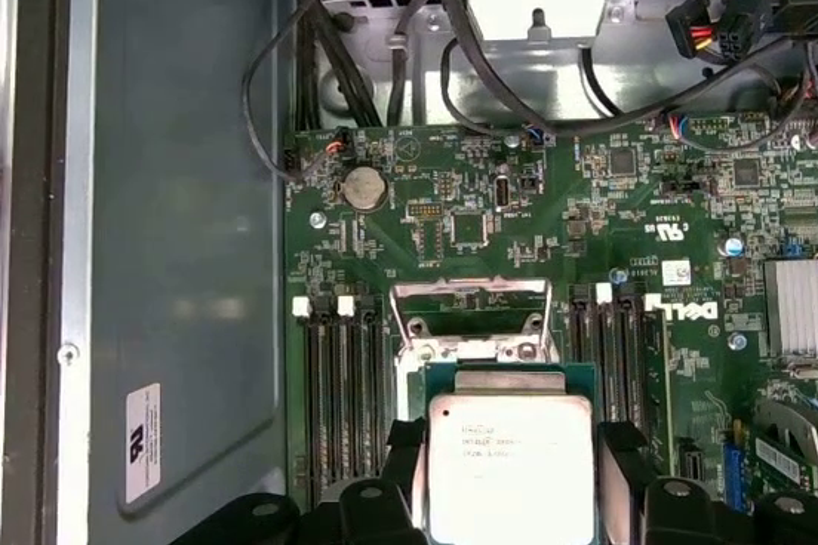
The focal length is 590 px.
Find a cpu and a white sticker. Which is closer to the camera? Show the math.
Cpu: pixel (510, 473), depth ≈ 14.7 cm
White sticker: pixel (143, 443), depth ≈ 16.7 cm
Comparison: 14.7 < 16.7
Closer to the camera: cpu
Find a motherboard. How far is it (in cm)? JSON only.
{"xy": [489, 221], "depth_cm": 27.9}
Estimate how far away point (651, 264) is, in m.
0.274
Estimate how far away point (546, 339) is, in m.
0.267
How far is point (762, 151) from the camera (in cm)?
27.7
